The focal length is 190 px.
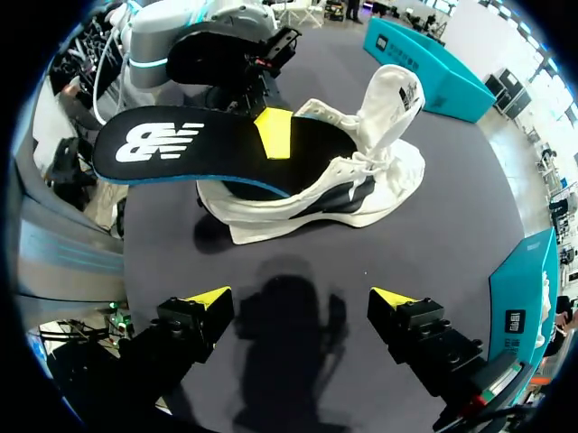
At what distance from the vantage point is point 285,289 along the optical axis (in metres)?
0.22

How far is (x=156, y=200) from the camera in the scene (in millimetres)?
236

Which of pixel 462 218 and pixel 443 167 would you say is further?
pixel 443 167

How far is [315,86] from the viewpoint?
0.32m

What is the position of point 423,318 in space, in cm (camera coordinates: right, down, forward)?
(5.3, 4.2, 6.2)

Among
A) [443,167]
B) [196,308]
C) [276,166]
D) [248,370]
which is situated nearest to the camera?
[196,308]

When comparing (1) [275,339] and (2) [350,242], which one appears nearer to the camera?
(1) [275,339]

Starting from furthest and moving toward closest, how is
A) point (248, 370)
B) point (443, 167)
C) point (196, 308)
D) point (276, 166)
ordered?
1. point (443, 167)
2. point (248, 370)
3. point (276, 166)
4. point (196, 308)

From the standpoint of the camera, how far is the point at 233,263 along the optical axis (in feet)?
0.72

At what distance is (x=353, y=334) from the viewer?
7.99 inches

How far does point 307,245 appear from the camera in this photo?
0.761 ft

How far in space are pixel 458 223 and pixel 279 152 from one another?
32.5cm

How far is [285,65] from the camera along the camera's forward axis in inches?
13.65

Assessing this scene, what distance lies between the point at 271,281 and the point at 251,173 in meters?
0.14

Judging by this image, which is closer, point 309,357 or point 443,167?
point 309,357

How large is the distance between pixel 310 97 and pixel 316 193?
266mm

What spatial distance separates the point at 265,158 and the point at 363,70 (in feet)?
1.52

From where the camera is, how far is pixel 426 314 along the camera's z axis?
6.3cm

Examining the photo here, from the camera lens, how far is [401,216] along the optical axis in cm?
25.0

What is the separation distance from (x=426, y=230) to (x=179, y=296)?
36.9 centimetres

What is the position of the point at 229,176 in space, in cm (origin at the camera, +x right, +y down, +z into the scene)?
(-4.4, -2.8, 10.9)

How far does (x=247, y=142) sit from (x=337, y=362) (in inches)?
10.18

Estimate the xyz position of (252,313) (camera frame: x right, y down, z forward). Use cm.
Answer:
(-5.9, 11.0, 20.5)
